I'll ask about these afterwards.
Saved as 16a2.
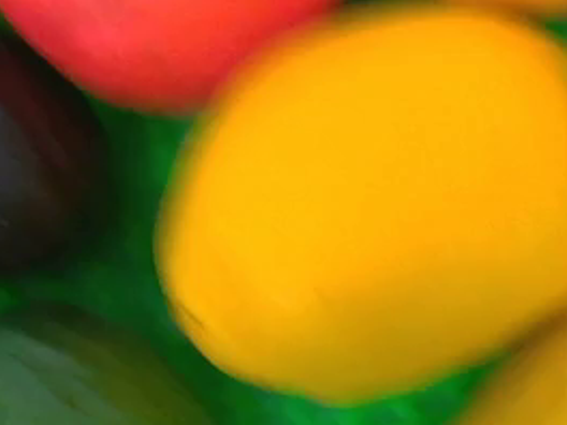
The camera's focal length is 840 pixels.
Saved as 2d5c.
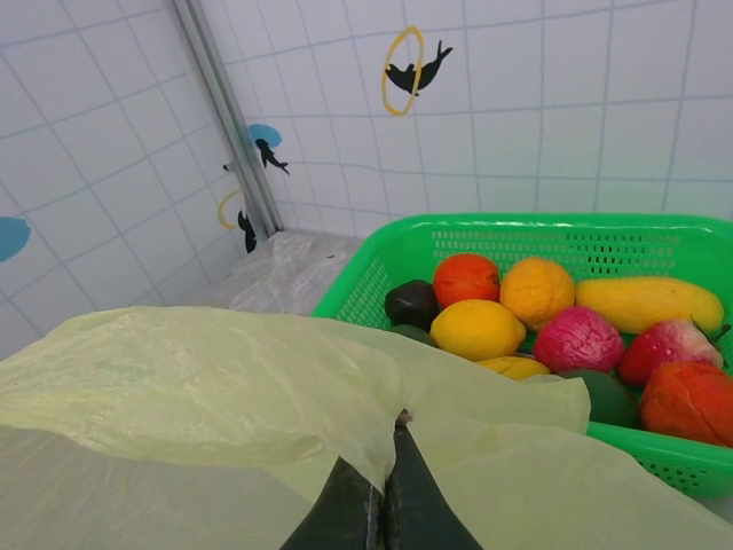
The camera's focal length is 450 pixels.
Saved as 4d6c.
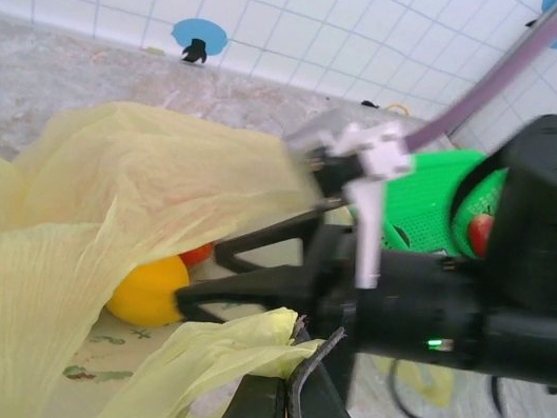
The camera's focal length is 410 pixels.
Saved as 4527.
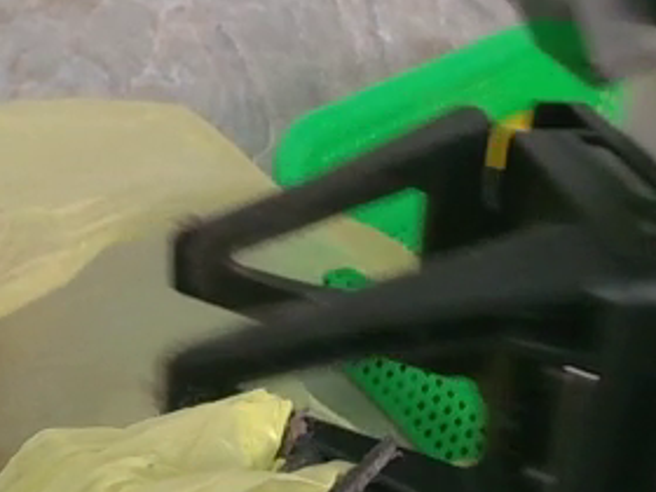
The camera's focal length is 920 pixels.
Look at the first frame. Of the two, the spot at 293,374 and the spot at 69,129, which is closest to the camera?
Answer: The spot at 293,374
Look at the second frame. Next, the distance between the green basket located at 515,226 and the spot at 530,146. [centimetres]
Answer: 10.4 cm
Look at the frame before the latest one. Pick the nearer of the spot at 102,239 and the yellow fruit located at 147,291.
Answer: The spot at 102,239
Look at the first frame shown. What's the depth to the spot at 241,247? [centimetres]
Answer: 13.5 cm
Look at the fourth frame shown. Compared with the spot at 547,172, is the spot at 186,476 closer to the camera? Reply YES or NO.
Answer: YES
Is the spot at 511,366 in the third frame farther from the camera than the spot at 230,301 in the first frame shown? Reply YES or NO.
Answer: YES
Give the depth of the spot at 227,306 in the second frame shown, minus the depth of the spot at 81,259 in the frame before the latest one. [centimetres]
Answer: 41.1 cm
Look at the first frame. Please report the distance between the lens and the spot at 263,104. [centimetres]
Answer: 14.0 cm
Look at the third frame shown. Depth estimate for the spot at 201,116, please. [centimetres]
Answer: 58.2 cm
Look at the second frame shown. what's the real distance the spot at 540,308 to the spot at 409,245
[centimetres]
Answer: 17.1 cm
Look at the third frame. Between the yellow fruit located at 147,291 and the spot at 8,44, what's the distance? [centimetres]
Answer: 38.9 cm
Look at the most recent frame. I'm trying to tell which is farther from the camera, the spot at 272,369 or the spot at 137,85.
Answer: The spot at 137,85
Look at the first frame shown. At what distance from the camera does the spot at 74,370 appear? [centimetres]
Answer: 14.5 cm
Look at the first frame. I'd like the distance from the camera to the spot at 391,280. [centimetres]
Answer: 13.3 cm
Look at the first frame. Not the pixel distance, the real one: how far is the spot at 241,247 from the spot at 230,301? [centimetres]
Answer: 0.9 cm
